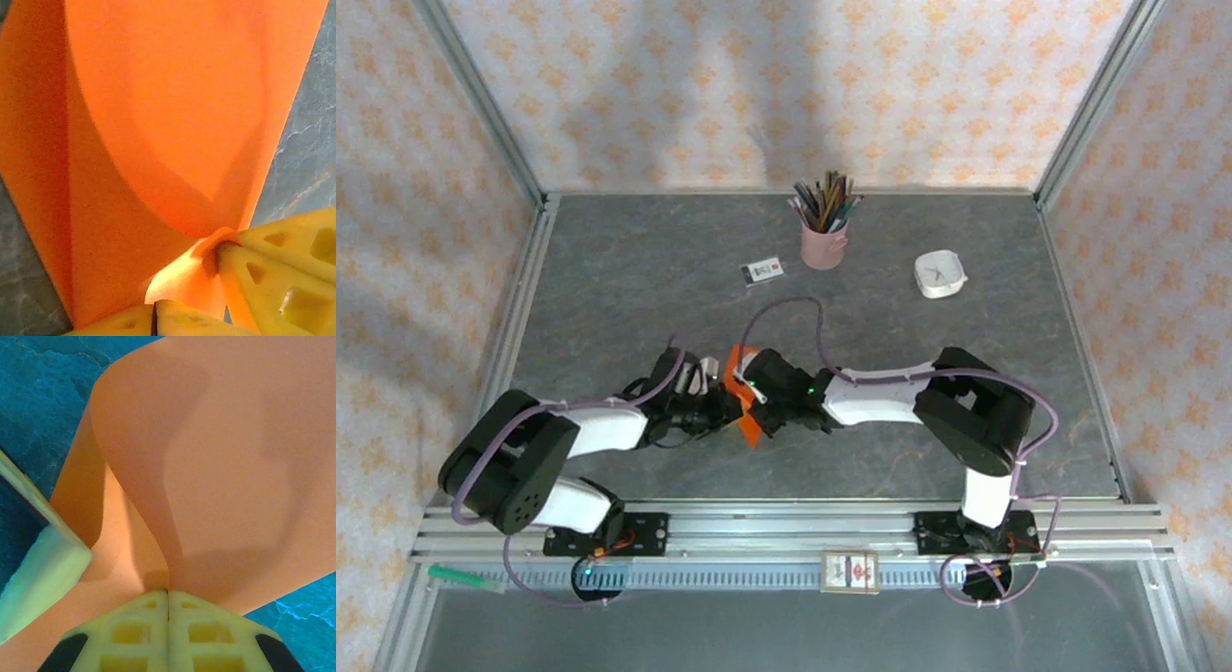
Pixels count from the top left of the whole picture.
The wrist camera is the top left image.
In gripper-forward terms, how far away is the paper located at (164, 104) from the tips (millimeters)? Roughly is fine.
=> 11 mm.
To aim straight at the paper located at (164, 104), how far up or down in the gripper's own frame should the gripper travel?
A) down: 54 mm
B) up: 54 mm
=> B) up: 54 mm
